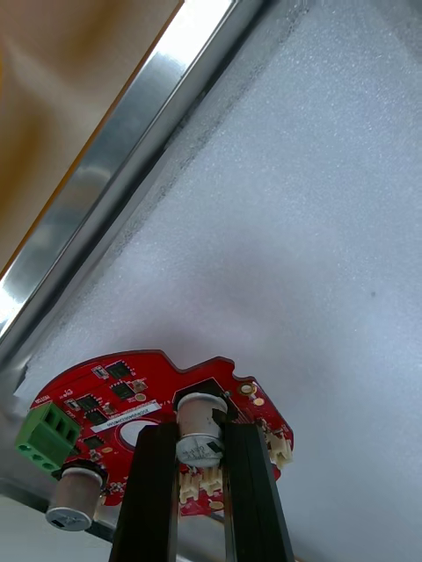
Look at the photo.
Determine whether the point at (246, 97) or the point at (290, 503) is closer to the camera.
The point at (246, 97).

What is the distance between the camera and the point at (195, 213)? Roughly is fine. Spell it out.
One hundred thirty-four millimetres.

How much is the distance from the point at (120, 202) to the point at (246, 97)? Roughly is fine. Spell it out.
Fifty-eight millimetres.

The point at (35, 71) to the point at (17, 214), how far? Roughly is fine. Spell it out.
Fifty-two millimetres.

Checking: how far is the point at (25, 310) from the point at (290, 503)? Roughly is fine. Spell it out.
One hundred eighty-three millimetres.

